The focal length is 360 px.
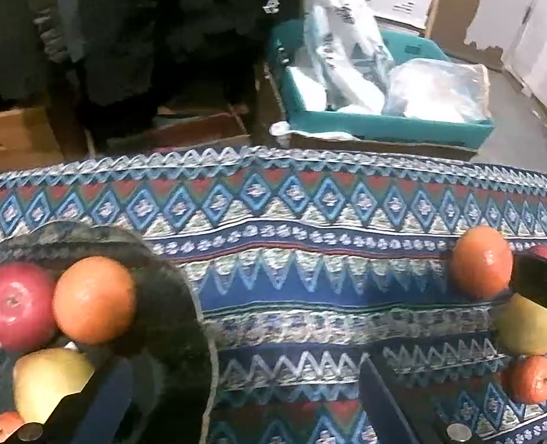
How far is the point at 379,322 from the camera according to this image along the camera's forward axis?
277 mm

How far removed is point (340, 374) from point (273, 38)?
50.6 centimetres

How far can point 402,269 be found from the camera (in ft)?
1.03

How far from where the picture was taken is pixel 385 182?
0.35 metres

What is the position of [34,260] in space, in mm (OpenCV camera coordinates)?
(-191, 27, 243)

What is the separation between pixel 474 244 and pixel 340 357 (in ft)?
0.53

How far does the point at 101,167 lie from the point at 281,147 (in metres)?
0.29

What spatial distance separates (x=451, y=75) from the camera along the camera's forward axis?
490 mm

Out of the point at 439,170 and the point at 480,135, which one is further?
the point at 480,135

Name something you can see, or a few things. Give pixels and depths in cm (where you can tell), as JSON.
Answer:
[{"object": "dark glass plate", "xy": [186, 336]}, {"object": "blue patterned cloth", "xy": [274, 231], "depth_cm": 29.3}, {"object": "teal bin", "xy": [386, 125], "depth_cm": 48.0}, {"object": "yellow-green apple", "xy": [48, 383], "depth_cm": 17.6}, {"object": "small tangerine", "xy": [4, 427]}, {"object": "yellow apple", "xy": [530, 330], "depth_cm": 24.6}]

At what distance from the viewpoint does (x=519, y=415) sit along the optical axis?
24.4 cm

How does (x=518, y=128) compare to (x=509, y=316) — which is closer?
(x=509, y=316)

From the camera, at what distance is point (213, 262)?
0.29 m

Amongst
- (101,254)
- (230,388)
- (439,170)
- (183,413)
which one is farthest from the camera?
(439,170)

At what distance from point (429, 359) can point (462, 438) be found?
0.23 m

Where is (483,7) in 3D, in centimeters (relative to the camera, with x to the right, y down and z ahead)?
(100.7, -104.1, 127.0)

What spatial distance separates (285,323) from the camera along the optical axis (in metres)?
0.25

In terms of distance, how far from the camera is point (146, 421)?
0.699 ft
